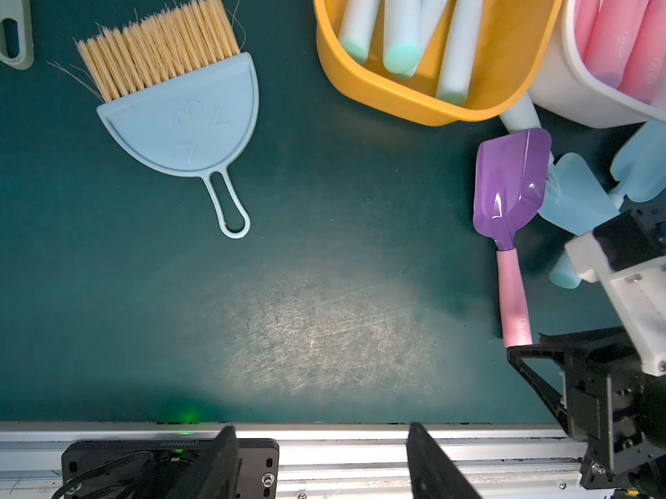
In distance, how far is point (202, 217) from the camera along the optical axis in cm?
24.2

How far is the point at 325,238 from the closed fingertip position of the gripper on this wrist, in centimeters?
18.4

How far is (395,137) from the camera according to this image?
0.26 meters

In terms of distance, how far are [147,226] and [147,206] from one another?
15mm

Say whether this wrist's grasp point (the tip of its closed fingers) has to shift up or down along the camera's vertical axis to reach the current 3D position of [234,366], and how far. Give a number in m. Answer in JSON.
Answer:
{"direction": "down", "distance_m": 0.054}

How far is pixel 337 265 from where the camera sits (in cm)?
27.1

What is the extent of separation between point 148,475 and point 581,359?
1.212 ft

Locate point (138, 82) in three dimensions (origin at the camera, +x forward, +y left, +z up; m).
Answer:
(0.211, 0.147, 0.118)

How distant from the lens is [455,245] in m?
0.29

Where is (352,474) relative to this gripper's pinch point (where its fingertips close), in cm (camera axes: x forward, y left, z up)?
(22.2, -2.5, -19.0)

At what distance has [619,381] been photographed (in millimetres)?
173

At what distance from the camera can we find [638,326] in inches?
6.82

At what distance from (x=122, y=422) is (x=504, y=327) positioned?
40.3 cm

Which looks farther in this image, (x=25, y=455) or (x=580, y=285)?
(x=580, y=285)

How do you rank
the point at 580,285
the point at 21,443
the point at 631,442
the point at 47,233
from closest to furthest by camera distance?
the point at 631,442 → the point at 47,233 → the point at 21,443 → the point at 580,285

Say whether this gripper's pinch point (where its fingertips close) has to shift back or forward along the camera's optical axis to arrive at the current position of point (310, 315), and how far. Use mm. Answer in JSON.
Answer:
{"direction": "forward", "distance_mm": 182}

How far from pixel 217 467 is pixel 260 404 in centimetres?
23.8

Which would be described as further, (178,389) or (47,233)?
(178,389)

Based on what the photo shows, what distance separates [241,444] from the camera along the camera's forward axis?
27.5 centimetres

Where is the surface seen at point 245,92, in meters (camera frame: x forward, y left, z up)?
(0.226, 0.070, 0.117)

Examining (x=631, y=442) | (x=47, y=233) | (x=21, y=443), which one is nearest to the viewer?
(x=631, y=442)

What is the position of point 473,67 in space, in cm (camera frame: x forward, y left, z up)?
(24.6, -11.8, 14.3)

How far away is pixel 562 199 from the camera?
0.29 metres

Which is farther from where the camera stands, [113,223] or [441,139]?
[441,139]

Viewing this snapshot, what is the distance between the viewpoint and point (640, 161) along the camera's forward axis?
30.4cm

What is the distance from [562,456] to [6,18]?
0.70 metres

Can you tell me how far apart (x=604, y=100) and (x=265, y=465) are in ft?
1.39
